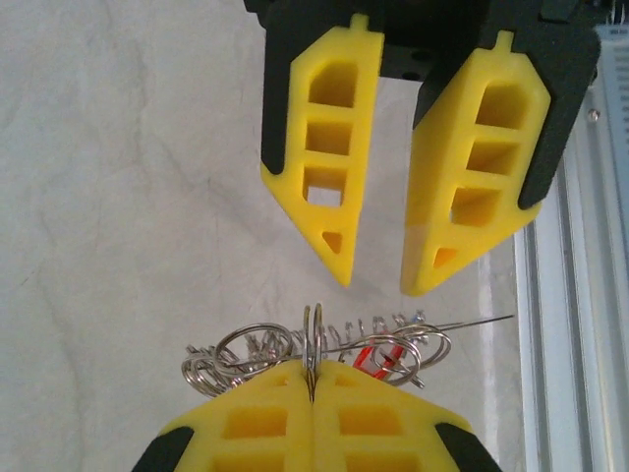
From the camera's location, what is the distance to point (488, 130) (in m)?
0.087

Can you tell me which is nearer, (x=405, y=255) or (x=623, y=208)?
(x=405, y=255)

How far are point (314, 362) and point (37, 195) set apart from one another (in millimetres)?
417

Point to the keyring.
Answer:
(245, 344)

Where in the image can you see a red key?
[373,357]

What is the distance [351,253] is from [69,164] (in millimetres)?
403

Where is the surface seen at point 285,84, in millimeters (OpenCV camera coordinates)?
(-5, -34, 86)

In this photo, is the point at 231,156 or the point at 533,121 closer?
the point at 533,121

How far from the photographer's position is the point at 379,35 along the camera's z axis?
8.3 cm

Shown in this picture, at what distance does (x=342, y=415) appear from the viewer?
0.069 meters

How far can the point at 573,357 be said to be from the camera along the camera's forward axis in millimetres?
303

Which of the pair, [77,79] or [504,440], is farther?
[77,79]

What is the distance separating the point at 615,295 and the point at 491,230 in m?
0.304

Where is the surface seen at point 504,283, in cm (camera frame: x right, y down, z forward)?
(16.5, 3.9, 32.3)

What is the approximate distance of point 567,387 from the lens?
29.8cm

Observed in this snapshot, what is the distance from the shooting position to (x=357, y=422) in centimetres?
7.1

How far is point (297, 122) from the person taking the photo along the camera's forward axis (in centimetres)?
8.8

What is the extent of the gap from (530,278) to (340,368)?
297mm

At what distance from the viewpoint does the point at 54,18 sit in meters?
0.451
